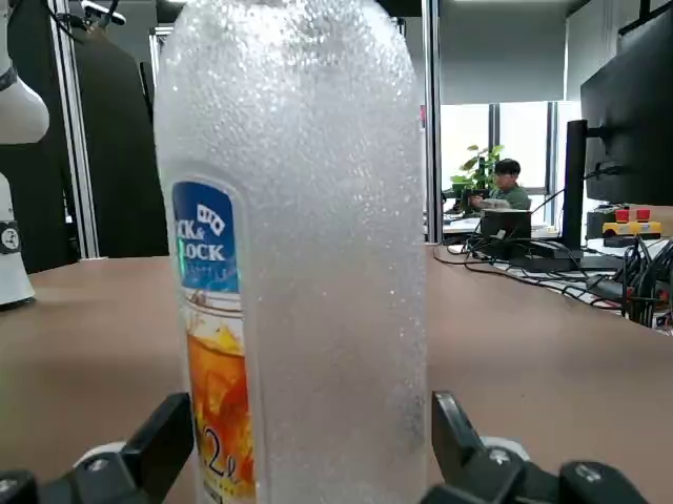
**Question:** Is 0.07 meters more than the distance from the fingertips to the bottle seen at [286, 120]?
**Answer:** no

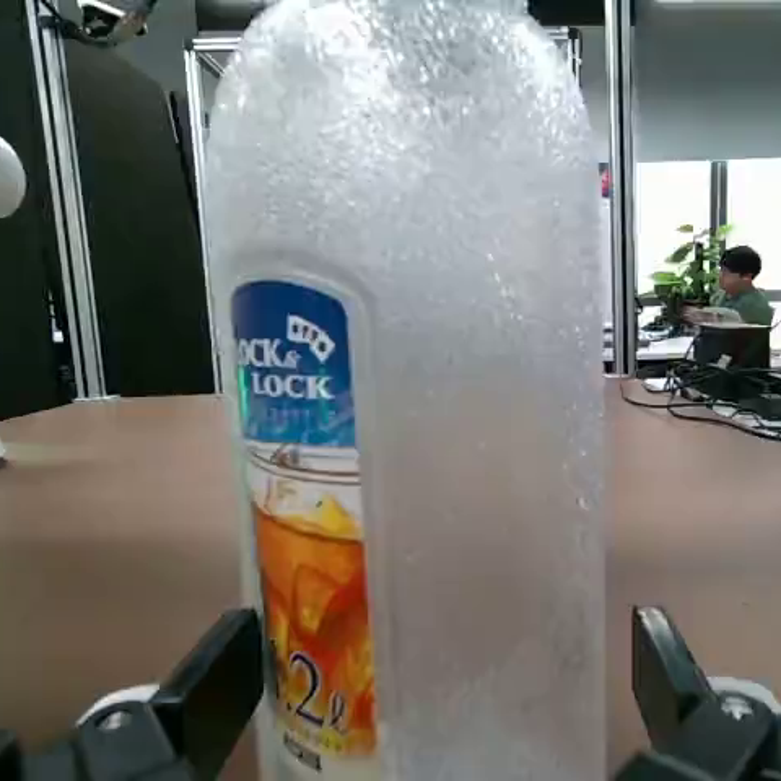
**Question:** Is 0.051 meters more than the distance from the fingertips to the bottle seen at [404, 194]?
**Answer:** no

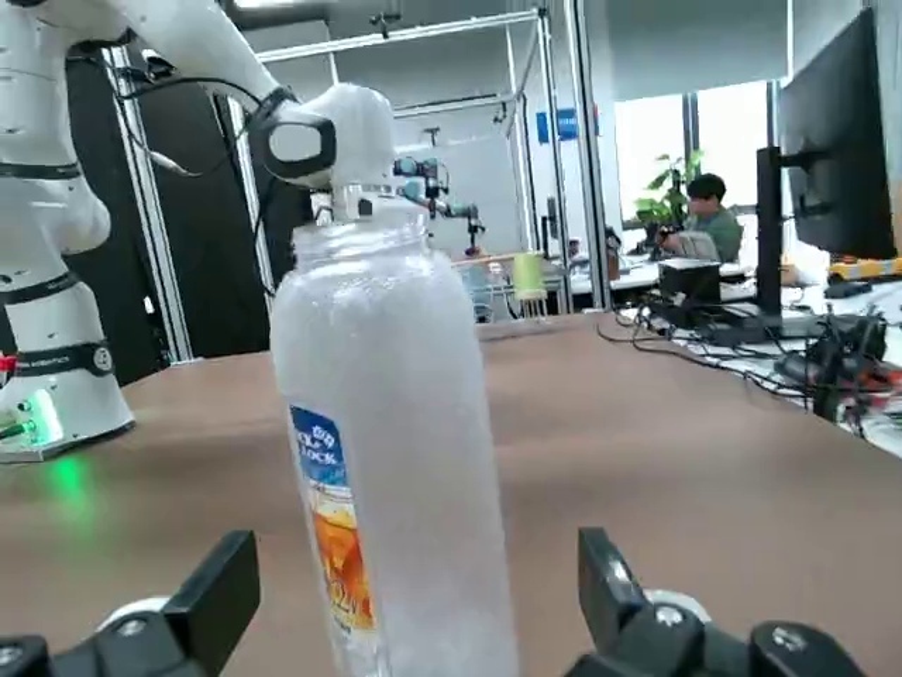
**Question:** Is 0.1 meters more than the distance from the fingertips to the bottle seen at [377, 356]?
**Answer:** yes

